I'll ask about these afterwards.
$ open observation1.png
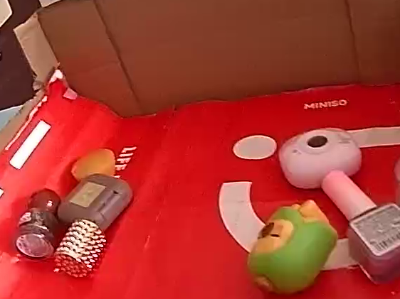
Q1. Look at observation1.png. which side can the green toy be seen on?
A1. Right

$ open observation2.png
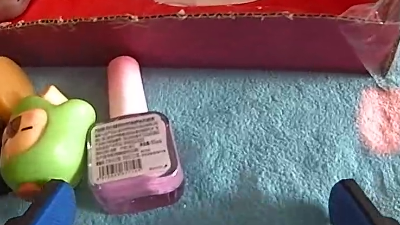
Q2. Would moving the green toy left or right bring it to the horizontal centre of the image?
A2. Right

